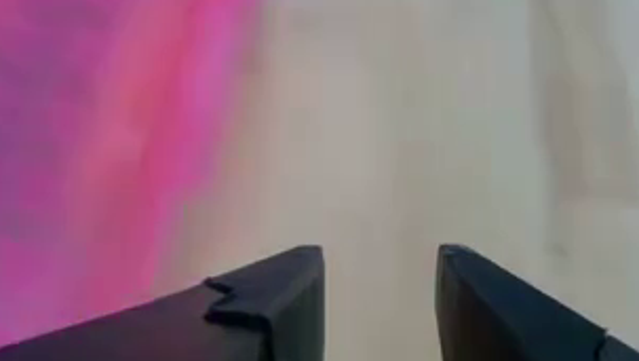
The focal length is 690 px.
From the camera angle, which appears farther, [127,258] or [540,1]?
[540,1]

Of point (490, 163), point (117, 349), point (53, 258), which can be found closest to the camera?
point (117, 349)

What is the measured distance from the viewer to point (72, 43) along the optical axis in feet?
0.728

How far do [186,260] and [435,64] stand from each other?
10.6cm

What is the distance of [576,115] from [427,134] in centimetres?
5.4

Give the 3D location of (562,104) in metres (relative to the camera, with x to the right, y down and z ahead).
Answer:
(0.083, -0.026, 0.236)

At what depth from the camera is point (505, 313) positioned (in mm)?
82

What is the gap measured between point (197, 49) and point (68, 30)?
43mm

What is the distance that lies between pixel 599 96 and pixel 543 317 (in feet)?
0.588

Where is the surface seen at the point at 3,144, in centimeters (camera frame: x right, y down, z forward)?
(-9.9, -1.1, 21.0)

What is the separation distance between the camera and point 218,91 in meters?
0.223

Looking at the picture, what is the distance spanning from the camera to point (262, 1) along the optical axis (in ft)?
0.769

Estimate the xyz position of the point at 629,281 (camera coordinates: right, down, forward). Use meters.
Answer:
(0.098, 0.032, 0.221)

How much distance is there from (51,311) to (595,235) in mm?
171

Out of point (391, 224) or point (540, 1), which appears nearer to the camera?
point (391, 224)

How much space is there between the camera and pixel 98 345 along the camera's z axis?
63 millimetres

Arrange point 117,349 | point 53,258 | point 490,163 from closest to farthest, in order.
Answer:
point 117,349
point 53,258
point 490,163

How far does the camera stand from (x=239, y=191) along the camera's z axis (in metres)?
0.215

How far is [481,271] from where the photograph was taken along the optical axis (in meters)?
0.094

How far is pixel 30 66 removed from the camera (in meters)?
0.218

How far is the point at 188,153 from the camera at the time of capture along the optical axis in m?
0.216

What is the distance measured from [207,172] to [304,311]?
0.129 m

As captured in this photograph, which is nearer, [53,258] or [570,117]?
[53,258]
